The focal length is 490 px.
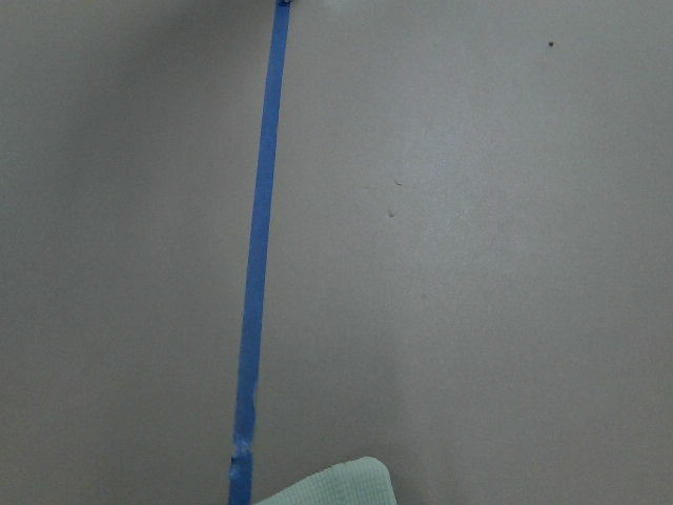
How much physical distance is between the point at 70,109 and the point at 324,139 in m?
0.15

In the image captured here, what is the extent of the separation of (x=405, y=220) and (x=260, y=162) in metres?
0.09

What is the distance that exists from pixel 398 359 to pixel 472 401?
0.137ft

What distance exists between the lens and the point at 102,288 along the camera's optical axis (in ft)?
0.83

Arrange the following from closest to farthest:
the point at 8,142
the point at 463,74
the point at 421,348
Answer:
the point at 421,348 < the point at 8,142 < the point at 463,74

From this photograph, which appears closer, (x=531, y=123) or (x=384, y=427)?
(x=384, y=427)

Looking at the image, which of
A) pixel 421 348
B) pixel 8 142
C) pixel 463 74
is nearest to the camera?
pixel 421 348

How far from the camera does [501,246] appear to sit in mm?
274

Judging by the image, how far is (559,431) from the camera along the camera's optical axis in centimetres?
23.9

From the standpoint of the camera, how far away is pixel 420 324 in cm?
25.5

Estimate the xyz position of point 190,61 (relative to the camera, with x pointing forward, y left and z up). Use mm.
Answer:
(312, 94, 121)

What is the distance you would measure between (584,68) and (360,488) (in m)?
0.30

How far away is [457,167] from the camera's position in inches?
11.51

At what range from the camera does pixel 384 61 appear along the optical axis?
0.32 meters

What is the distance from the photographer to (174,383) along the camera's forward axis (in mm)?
237

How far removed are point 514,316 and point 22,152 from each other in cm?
29.3

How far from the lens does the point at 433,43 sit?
32.8 centimetres

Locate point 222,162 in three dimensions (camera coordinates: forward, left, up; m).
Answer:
(0.286, 0.068, 0.052)

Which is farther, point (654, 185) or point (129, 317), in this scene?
point (654, 185)

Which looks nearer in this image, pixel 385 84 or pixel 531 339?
pixel 531 339

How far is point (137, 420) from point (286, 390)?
0.07 m

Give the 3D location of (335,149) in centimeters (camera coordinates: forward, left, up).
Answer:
(29.3, 0.1, 6.1)

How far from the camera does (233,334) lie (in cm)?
24.8
